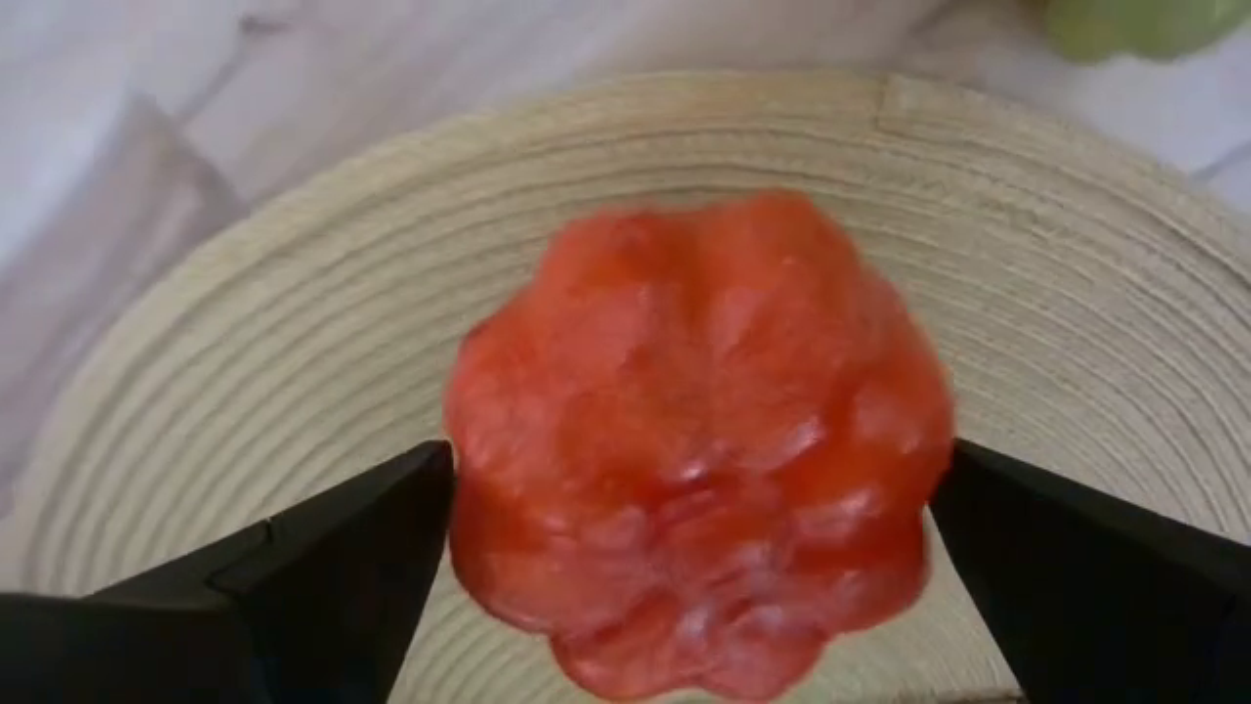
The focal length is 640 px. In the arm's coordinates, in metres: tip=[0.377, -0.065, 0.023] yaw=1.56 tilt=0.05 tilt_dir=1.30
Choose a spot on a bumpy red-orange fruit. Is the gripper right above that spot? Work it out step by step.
Bumpy red-orange fruit: pixel (698, 440)
Where the gripper would land: (689, 468)
Gap right in the picture ≈ -0.002 m
Gap up in the picture ≈ 0.020 m
Picture right, in the arm's axes = (cos(yaw), sin(yaw)) = (cos(1.56), sin(1.56)) = (0.011, 1.000)
Picture up, in the arm's axes = (-sin(yaw), cos(yaw)) = (-1.000, 0.011)
Move = gap right × picture right + gap up × picture up = -0.002 × (0.011, 1.000) + 0.020 × (-1.000, 0.011) = (-0.020, -0.002) m
Target = tip + move = (0.377, -0.065) + (-0.020, -0.002) = (0.357, -0.067) m
Distance to move = √((-0.020)² + (-0.002)²) = 0.02010 m
Lined up (within 0.02 m)? 0.02010 ≥ 0.02, so no
